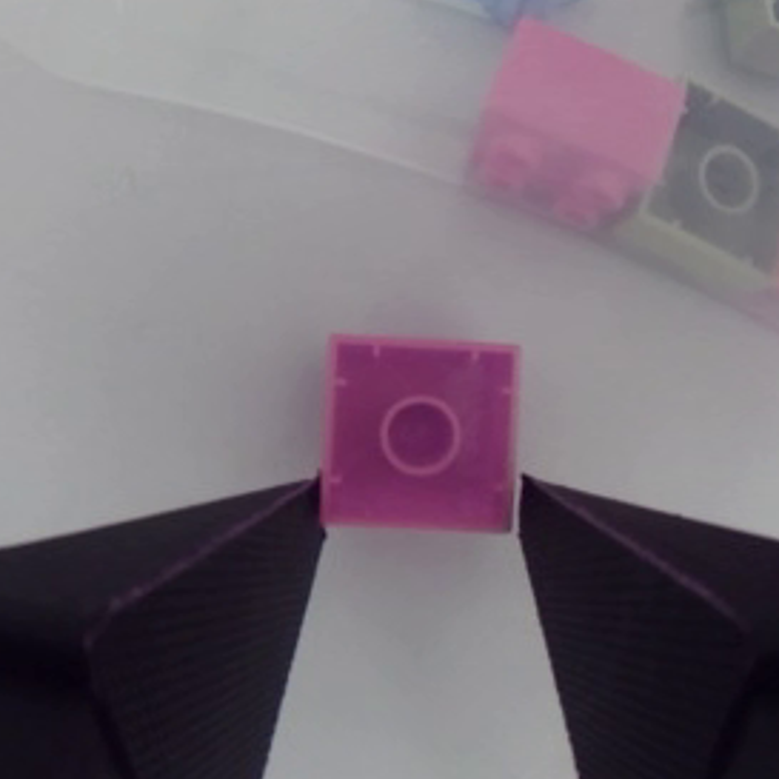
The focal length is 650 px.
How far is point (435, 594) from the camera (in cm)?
12.1
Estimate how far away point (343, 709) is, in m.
0.117
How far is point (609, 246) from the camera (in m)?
0.132
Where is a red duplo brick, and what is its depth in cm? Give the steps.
Pixel: (420, 432)
Edge pixels: (327, 430), (515, 440)
Size in pixels = √((515 − 327)² + (440 − 430)²) = 188 px
Real size ≈ 3.8 cm
Depth = focal length × real size / size in pixels = 650 × 3.8 / 188 = 13.1 cm
